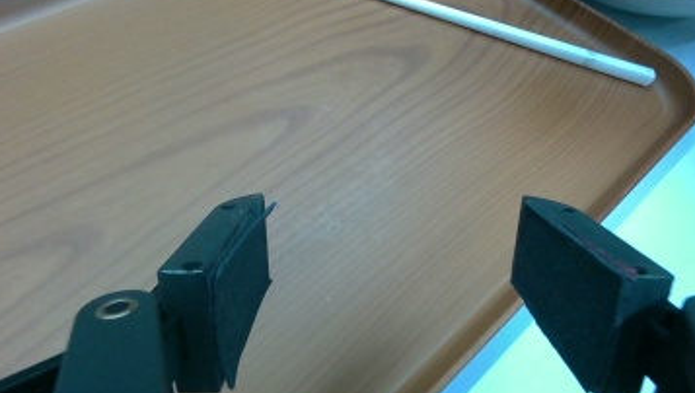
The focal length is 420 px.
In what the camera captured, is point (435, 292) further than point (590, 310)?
Yes

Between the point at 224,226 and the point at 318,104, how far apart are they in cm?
12.4

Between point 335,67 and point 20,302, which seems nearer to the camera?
point 20,302

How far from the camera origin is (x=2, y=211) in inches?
6.28

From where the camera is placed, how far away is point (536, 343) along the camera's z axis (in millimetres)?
149

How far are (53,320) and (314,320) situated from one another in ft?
0.288

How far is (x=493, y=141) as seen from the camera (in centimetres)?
19.4

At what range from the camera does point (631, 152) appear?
19.6cm

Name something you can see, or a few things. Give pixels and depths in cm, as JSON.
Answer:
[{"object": "stick", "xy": [481, 24], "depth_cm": 23.0}]

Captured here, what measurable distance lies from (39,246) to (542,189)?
0.657ft

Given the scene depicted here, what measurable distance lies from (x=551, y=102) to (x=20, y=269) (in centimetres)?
23.8

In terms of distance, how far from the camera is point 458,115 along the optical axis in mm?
200

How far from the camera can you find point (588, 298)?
7.6 cm

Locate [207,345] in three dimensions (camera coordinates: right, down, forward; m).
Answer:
(-0.024, 0.025, 0.071)

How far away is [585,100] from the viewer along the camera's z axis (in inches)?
8.32

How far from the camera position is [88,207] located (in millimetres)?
163

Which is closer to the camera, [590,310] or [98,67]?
[590,310]

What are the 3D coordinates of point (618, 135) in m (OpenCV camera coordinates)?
(0.130, -0.029, 0.201)
